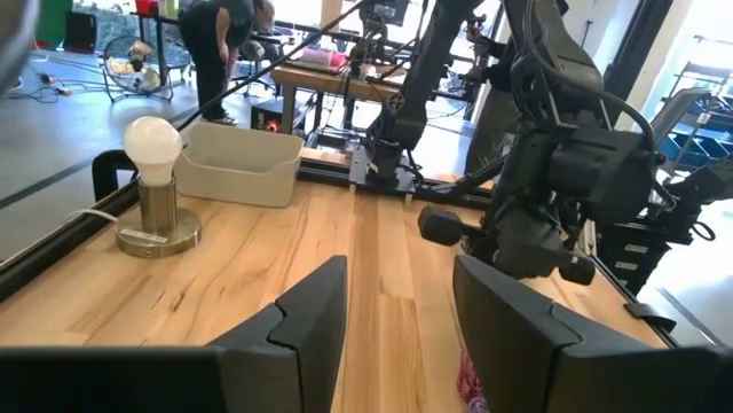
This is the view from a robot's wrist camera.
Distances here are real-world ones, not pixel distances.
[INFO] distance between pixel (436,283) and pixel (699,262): 3.122 meters
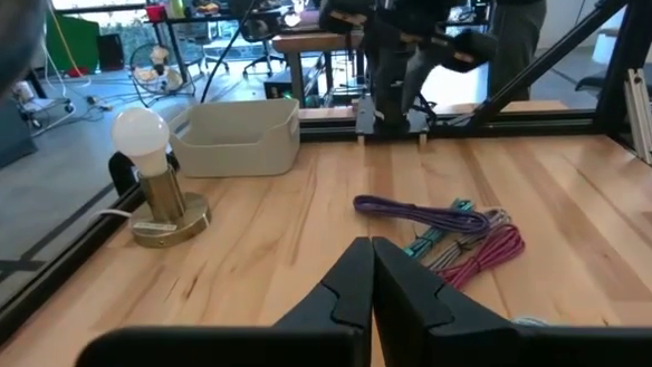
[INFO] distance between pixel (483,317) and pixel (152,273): 0.403 meters
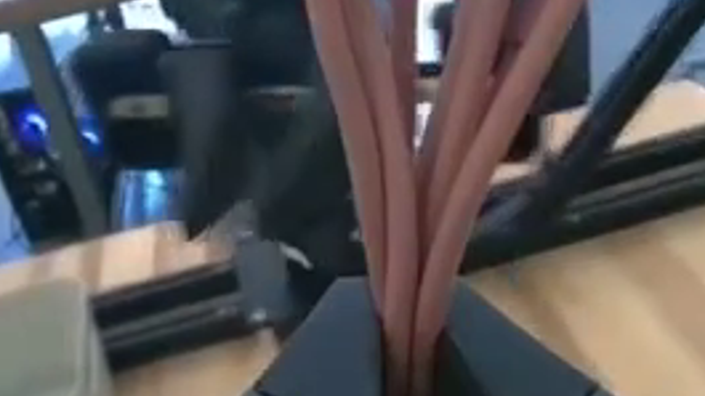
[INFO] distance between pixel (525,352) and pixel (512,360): 0.002 meters
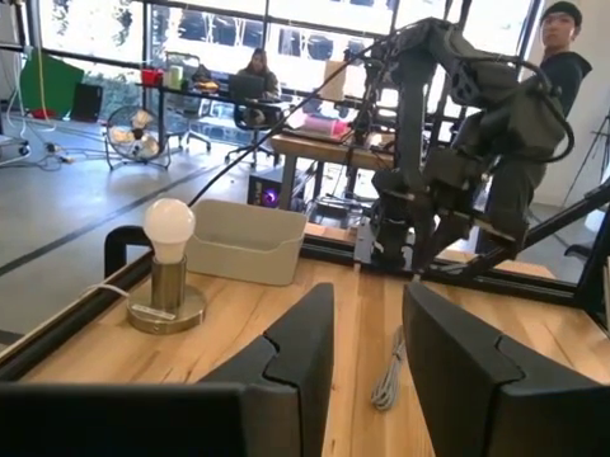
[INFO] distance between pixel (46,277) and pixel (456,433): 2.506 meters
